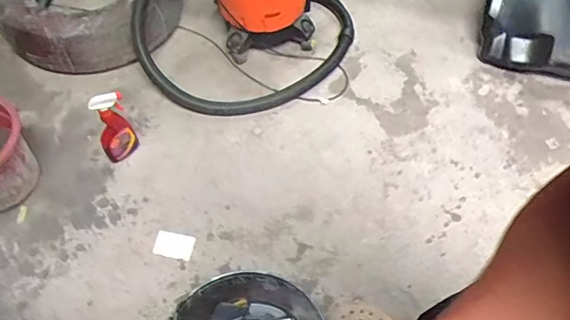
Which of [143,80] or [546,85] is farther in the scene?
[546,85]

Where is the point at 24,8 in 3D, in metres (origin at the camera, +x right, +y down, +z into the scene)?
(-0.713, -0.413, 1.328)

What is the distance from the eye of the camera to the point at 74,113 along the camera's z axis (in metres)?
1.407

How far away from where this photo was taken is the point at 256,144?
1.393 metres

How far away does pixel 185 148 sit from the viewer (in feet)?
4.458

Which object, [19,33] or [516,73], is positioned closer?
[19,33]

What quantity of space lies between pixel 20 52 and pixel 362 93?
1.022 m

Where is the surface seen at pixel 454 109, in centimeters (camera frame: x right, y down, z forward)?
(52.6, -15.7, 151.0)

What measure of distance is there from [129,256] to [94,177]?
9.77 inches

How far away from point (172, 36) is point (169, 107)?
27.8 cm

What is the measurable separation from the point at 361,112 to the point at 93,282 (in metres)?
0.886

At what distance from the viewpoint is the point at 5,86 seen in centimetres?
135.4

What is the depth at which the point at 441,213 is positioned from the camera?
1303 millimetres

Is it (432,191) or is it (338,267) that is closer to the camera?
(338,267)

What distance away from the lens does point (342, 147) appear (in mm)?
1414

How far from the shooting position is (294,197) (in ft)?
4.308

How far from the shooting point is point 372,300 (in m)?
1.173

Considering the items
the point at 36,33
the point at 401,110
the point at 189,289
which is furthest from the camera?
the point at 401,110

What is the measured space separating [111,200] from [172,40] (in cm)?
57.4

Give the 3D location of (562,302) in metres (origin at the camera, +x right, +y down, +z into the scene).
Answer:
(0.174, 0.089, 0.304)

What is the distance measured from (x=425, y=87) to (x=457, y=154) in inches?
10.36

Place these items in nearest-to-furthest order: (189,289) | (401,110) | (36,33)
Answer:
(189,289)
(36,33)
(401,110)

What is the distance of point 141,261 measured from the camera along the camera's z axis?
1193 mm
